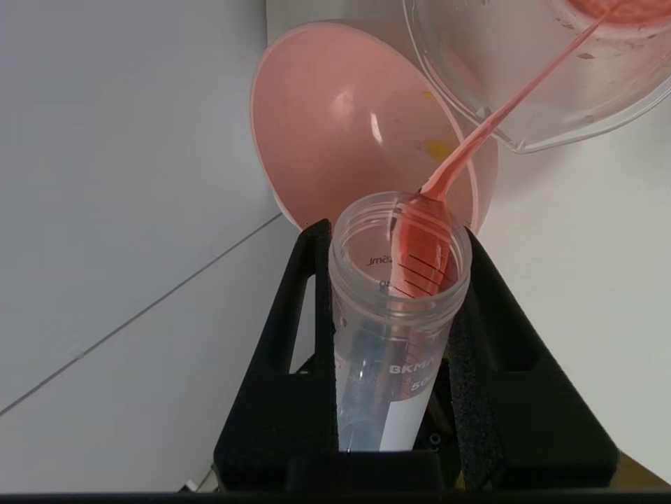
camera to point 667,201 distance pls Approximately 217 millimeters.
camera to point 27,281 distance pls Approximately 283 millimeters.
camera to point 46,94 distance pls Approximately 233 millimeters.
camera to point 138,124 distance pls Approximately 285 millimeters.
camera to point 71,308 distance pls Approximately 321 millimeters.
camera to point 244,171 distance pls Approximately 392 millimeters.
